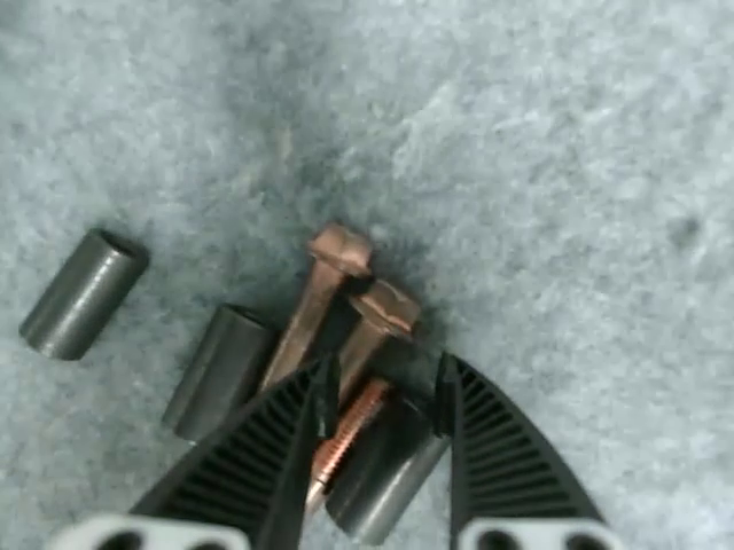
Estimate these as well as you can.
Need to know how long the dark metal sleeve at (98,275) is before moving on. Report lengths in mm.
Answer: about 35 millimeters
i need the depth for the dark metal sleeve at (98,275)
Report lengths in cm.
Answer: about 13.3 centimeters
